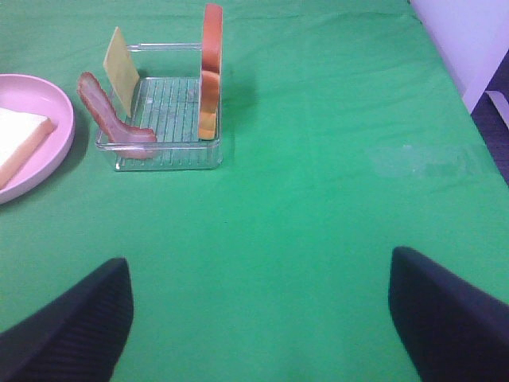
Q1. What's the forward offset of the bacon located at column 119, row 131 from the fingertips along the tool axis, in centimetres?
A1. Approx. 34.1 cm.

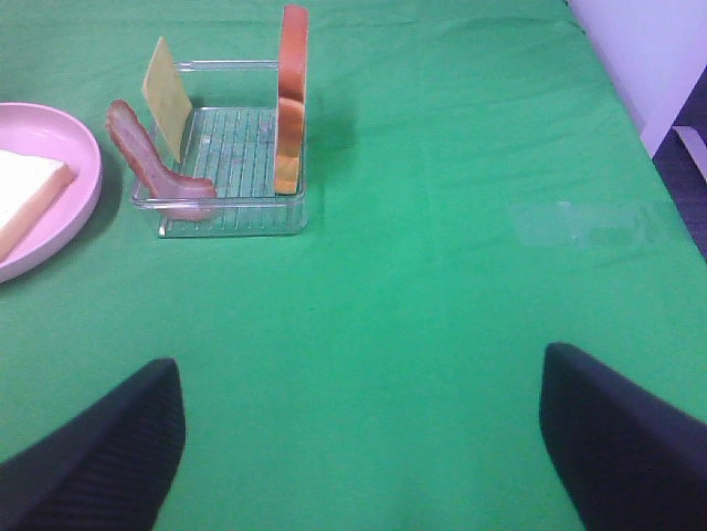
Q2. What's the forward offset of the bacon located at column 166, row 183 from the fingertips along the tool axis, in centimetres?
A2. Approx. 34.2 cm.

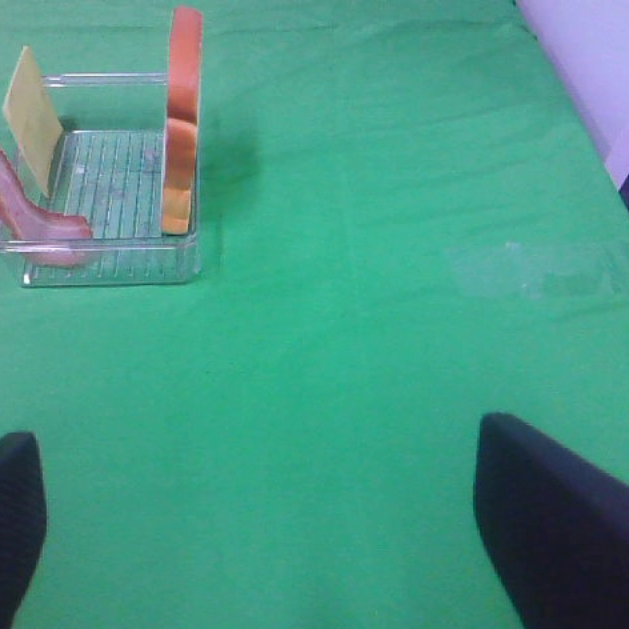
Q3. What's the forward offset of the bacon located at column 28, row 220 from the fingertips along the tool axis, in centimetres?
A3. Approx. 34.0 cm.

